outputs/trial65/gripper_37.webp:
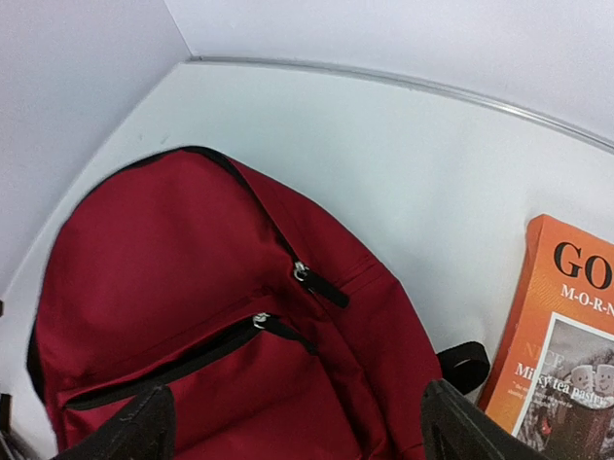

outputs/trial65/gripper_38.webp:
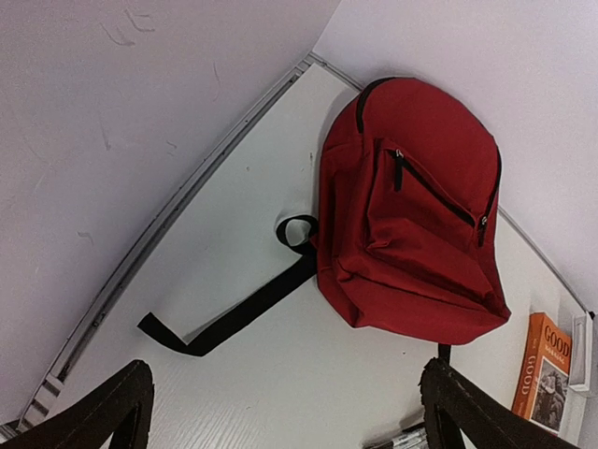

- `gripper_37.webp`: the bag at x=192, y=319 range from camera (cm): 27.9
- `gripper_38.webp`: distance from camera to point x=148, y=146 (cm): 23.0
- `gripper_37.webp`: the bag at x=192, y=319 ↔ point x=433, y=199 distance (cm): 25.8
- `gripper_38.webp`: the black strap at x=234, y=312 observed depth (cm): 33.6
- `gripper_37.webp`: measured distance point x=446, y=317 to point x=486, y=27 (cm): 34.3
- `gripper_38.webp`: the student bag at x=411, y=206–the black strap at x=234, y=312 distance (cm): 25.6
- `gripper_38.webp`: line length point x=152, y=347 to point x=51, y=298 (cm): 12.6
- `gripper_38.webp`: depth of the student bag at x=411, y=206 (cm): 39.3
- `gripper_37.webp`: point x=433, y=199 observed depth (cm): 32.3
